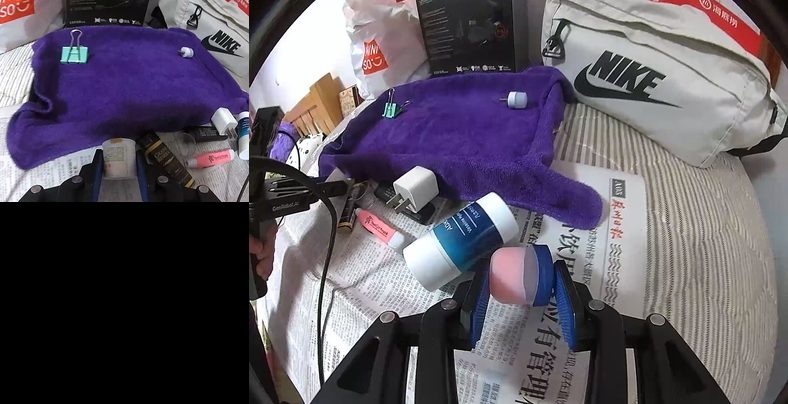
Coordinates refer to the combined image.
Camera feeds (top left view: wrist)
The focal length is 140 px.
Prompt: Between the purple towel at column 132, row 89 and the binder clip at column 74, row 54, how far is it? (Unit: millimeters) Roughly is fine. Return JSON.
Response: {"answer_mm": 106}

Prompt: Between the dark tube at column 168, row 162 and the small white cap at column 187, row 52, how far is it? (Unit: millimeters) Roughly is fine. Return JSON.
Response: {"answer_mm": 235}

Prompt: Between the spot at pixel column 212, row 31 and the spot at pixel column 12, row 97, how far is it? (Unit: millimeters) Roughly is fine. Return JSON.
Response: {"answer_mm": 442}

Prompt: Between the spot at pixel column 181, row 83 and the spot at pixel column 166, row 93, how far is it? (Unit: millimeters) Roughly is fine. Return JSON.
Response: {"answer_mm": 46}

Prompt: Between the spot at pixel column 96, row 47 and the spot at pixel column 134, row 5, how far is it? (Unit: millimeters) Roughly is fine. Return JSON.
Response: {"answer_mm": 186}

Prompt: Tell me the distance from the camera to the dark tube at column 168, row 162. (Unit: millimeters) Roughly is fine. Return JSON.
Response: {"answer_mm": 121}

